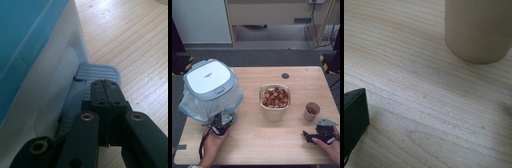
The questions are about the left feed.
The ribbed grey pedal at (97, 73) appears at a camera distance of 11.9 centimetres.
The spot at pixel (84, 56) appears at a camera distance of 12.3 centimetres.
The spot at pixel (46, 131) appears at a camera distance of 8.7 centimetres.
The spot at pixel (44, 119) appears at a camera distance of 8.2 centimetres.
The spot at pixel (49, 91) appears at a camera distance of 9.6 centimetres.
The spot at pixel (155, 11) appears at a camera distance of 19.1 centimetres.
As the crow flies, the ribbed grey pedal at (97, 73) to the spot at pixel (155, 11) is 13.7 centimetres.
